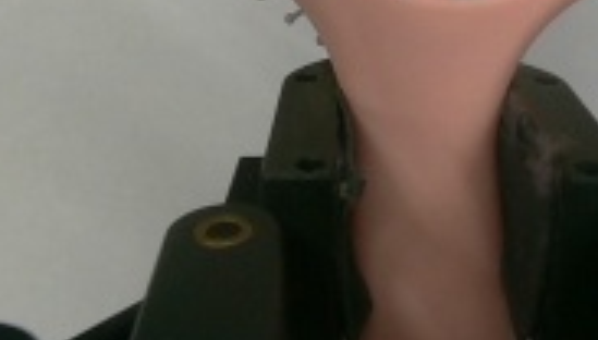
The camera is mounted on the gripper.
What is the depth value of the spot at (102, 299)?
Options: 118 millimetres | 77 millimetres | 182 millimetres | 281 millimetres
182 millimetres
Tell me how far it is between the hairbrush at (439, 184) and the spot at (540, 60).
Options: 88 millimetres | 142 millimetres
142 millimetres
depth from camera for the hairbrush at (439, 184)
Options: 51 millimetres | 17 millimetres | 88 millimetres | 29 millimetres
88 millimetres
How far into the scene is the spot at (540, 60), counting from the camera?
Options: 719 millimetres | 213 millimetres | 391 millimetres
213 millimetres
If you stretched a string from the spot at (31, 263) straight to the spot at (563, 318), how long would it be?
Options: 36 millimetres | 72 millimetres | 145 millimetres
145 millimetres
